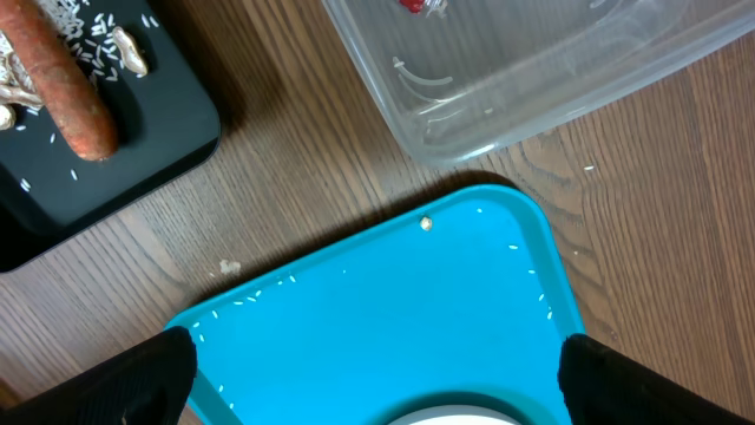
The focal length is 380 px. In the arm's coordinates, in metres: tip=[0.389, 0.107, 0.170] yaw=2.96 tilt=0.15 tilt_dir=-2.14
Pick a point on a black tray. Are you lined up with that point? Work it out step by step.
Black tray: at (161, 106)
Where the gripper would land: (364, 182)
Error right in the image ≈ -0.128 m
Error up in the image ≈ 0.049 m
Image right, in the arm's axes = (cos(yaw), sin(yaw)) = (cos(2.96), sin(2.96)) = (-0.984, 0.181)
Image up, in the arm's axes = (-sin(yaw), cos(yaw)) = (-0.181, -0.984)
Move = error right · image right + error up · image up = -0.128 · (-0.984, 0.181) + 0.049 · (-0.181, -0.984) = (0.117, -0.071) m
Goal = tip + move = (0.389, 0.107) + (0.117, -0.071) = (0.506, 0.036) m
Distance to move = √(0.117² + (-0.071)²) = 0.137 m
Lined up (within 0.02 m)? 0.137 ≥ 0.02, so no
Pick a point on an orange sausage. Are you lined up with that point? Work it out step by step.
Orange sausage: at (83, 118)
Where the gripper would land: (364, 182)
Error right in the image ≈ -0.162 m
Error up in the image ≈ 0.044 m
Image right, in the arm's axes = (cos(yaw), sin(yaw)) = (cos(2.96), sin(2.96)) = (-0.984, 0.181)
Image up, in the arm's axes = (-sin(yaw), cos(yaw)) = (-0.181, -0.984)
Move = error right · image right + error up · image up = -0.162 · (-0.984, 0.181) + 0.044 · (-0.181, -0.984) = (0.151, -0.073) m
Goal = tip + move = (0.389, 0.107) + (0.151, -0.073) = (0.540, 0.034) m
Distance to move = √(0.151² + (-0.073)²) = 0.168 m
Lined up (within 0.02 m)? 0.168 ≥ 0.02, so no
